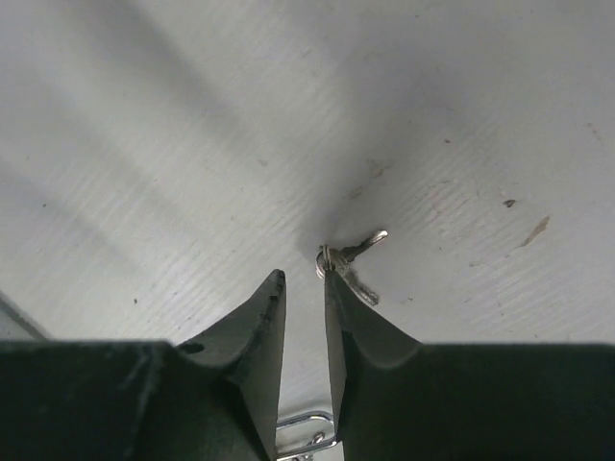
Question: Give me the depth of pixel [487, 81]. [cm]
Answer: 13.4 centimetres.

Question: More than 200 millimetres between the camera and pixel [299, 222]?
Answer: No.

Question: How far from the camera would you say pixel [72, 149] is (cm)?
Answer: 17.2 centimetres.

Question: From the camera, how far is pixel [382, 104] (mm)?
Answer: 142 millimetres.

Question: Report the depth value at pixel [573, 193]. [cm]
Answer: 14.2 centimetres.

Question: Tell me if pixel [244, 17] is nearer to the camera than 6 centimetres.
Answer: No.

